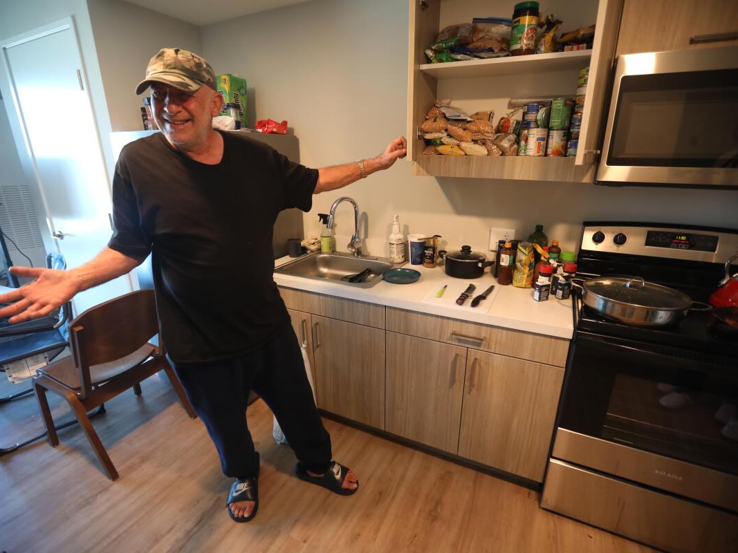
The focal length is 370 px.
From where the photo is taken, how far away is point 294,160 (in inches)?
83.9

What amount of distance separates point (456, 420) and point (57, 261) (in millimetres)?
2332

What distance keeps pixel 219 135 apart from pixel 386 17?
108 cm

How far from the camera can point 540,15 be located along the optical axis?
4.52 ft

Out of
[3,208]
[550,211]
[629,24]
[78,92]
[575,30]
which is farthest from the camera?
[3,208]

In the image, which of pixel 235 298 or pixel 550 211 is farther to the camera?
pixel 550 211

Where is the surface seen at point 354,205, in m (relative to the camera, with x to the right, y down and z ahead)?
(-0.07, -0.37, 1.93)

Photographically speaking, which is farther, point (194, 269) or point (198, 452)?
point (198, 452)

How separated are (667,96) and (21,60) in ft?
10.5

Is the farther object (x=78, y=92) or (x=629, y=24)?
(x=78, y=92)

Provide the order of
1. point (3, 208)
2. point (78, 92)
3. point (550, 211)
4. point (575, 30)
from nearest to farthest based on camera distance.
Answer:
point (575, 30)
point (550, 211)
point (78, 92)
point (3, 208)

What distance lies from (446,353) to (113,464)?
5.22 feet

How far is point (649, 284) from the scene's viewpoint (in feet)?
4.14

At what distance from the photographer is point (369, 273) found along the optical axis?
193cm

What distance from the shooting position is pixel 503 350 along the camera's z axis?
52.7 inches

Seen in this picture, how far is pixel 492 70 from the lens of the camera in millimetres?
1497

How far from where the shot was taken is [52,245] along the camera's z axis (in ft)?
8.59

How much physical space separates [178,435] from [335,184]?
1491mm

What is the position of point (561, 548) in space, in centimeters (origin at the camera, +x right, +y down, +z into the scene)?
(69, 97, 132)

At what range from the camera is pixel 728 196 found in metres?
1.34

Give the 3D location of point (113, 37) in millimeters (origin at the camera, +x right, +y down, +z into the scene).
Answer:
(-1290, -1208, 1900)

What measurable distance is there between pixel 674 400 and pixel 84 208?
3.02 metres

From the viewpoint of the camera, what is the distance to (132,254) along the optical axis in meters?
1.09
